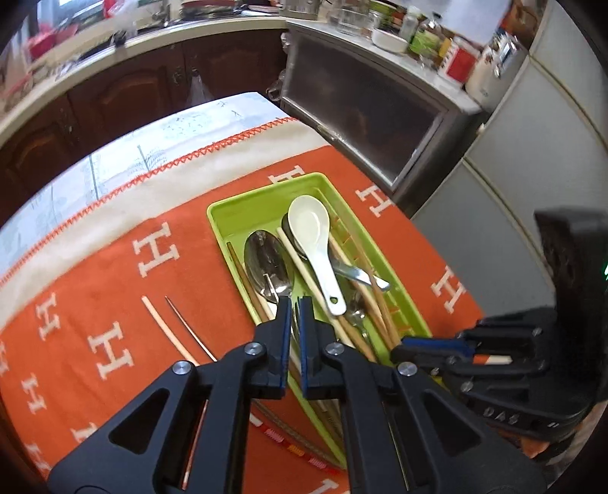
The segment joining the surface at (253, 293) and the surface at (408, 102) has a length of 22.0 inches.
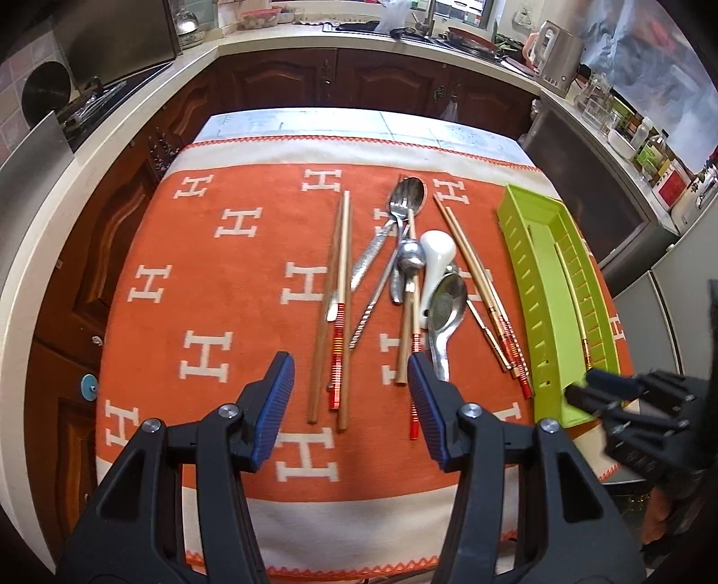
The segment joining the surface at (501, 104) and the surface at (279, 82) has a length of 29.4 inches.
